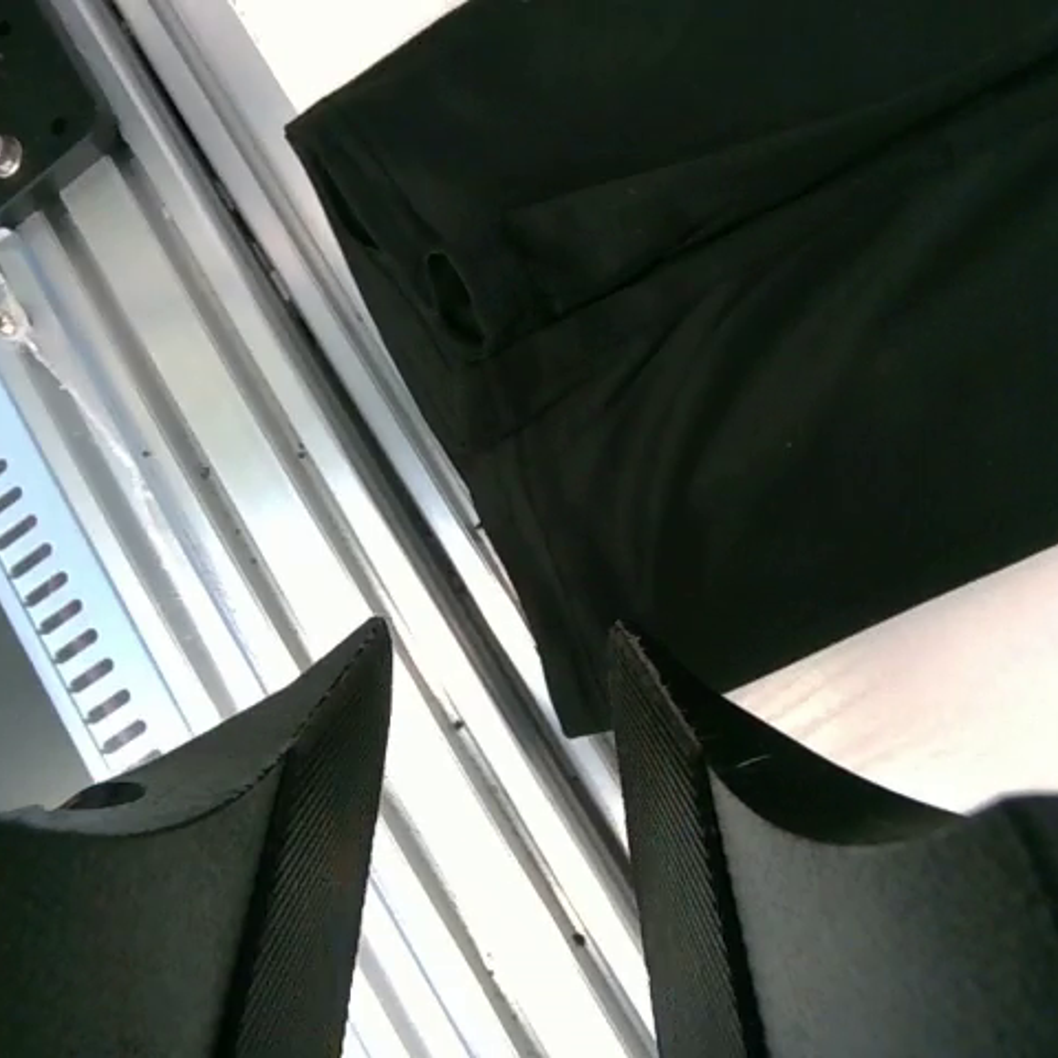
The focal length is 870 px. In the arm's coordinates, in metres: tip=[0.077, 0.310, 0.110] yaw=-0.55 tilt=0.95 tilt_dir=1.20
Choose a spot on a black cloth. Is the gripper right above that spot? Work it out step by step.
Black cloth: pixel (792, 314)
Going straight down, the gripper lands at: (575, 596)
Gap right in the image ≈ 0.059 m
Gap up in the image ≈ 0.075 m
Image right, in the arm's axes = (cos(yaw), sin(yaw)) = (cos(-0.55), sin(-0.55)) = (0.853, -0.523)
Image up, in the arm's axes = (-sin(yaw), cos(yaw)) = (0.523, 0.853)
Move = gap right × image right + gap up × image up = 0.059 × (0.853, -0.523) + 0.075 × (0.523, 0.853) = (0.090, 0.033) m
Goal = tip + move = (0.077, 0.310) + (0.090, 0.033) = (0.167, 0.343) m
Length of the move = √(0.090² + 0.033²) = 0.096 m
Lined up (within 0.02 m)? 0.096 ≥ 0.02, so no
